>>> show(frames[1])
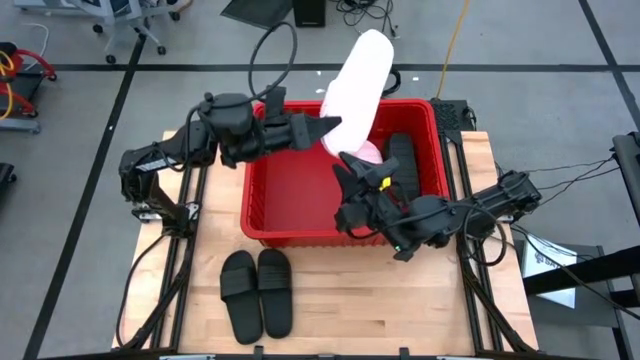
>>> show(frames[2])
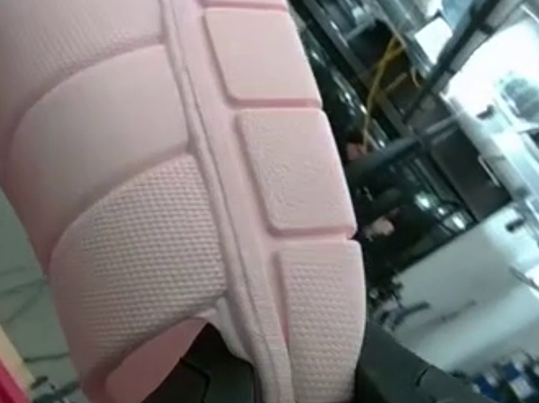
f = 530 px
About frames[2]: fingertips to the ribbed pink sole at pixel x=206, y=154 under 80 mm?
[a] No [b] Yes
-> [b] Yes
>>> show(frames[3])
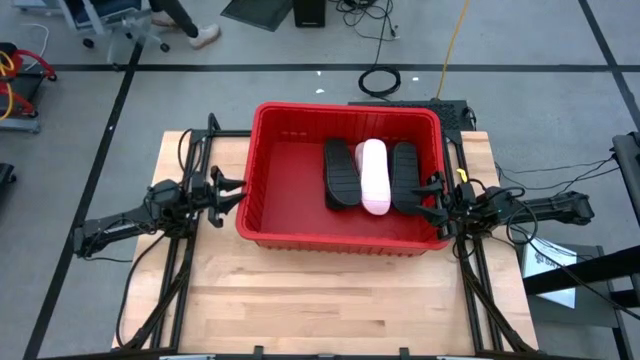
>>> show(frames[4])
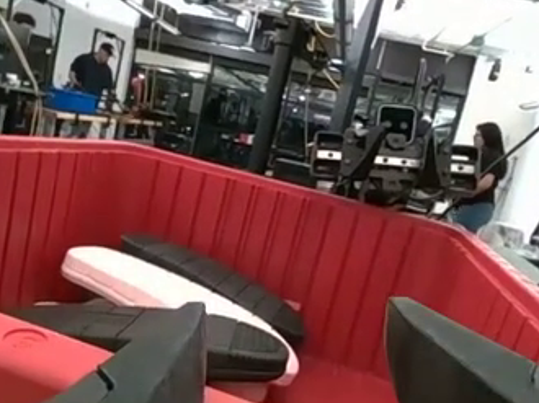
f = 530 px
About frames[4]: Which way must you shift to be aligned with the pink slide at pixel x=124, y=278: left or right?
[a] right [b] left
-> [b] left
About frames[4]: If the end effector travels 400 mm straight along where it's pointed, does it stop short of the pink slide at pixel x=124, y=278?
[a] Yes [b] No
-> [b] No
